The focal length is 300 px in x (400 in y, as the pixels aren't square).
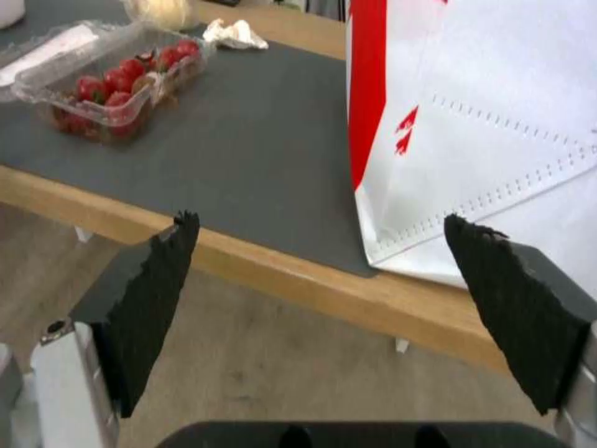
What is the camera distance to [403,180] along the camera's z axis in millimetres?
188

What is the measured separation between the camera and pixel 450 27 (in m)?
0.150

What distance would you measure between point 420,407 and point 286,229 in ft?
3.218

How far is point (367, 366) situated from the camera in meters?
1.069

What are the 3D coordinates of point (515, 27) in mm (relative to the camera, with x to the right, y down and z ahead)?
(103, -71, 143)

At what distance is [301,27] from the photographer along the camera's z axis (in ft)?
2.024

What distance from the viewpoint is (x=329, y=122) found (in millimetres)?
359

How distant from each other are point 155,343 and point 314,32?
0.618 meters

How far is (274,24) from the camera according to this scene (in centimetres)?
59.7

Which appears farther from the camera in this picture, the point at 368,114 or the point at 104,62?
the point at 104,62

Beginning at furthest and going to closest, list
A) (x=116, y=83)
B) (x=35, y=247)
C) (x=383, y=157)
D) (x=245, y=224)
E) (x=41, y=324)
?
(x=35, y=247), (x=41, y=324), (x=116, y=83), (x=245, y=224), (x=383, y=157)

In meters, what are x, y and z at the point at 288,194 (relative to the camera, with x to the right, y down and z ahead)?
(-0.009, -0.020, 0.263)

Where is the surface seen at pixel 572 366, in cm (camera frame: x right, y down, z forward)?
(6.6, 2.6, 7.3)

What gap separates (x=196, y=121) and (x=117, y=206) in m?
0.116

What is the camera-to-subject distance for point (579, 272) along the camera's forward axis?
0.191m

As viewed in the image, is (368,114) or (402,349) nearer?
(368,114)

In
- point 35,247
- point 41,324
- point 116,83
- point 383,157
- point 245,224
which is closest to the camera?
point 383,157

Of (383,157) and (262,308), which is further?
(262,308)

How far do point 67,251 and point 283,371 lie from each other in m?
0.874

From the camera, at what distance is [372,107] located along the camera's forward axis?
198mm

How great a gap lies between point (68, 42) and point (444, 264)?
1.393 feet

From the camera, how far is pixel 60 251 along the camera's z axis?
111.3 cm

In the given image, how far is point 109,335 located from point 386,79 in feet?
0.563
